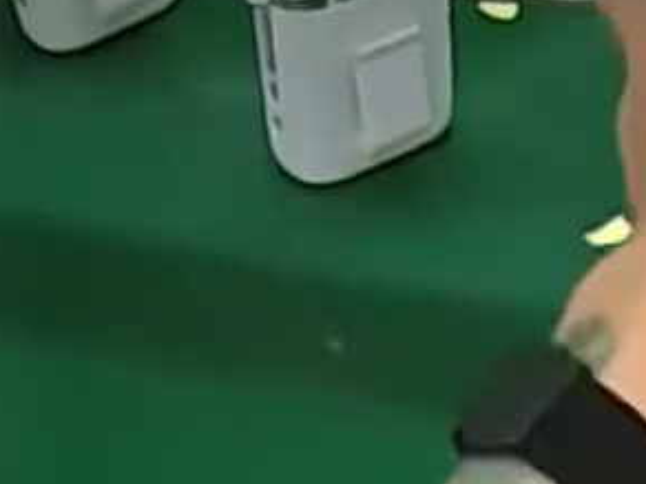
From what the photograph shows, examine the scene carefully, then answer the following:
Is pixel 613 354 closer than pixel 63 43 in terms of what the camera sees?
Yes

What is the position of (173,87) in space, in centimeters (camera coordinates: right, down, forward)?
(-6.1, -6.3, 70.1)

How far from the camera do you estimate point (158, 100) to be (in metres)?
0.699

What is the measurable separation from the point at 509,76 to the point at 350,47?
9.7 centimetres

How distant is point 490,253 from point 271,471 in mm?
230

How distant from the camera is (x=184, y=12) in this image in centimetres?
71.6

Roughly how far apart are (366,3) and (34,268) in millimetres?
226

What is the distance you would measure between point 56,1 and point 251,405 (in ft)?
0.758

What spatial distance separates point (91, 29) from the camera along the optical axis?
686mm

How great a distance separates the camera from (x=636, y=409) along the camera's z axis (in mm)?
323

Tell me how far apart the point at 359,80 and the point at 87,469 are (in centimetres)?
25.2

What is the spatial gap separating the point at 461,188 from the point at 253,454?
0.751 feet

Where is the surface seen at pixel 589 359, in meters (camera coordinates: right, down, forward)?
(0.051, 0.022, 0.329)

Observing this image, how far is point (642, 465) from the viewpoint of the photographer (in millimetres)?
322

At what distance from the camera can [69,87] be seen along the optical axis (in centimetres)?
70.5

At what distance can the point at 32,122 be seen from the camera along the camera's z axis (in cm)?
69.6

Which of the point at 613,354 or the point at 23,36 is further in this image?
the point at 23,36

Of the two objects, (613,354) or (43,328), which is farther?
(43,328)

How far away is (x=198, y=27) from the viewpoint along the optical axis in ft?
2.340

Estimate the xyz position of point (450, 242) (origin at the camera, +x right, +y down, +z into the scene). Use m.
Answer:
(0.047, 0.000, 0.630)

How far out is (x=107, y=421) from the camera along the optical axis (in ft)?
2.481
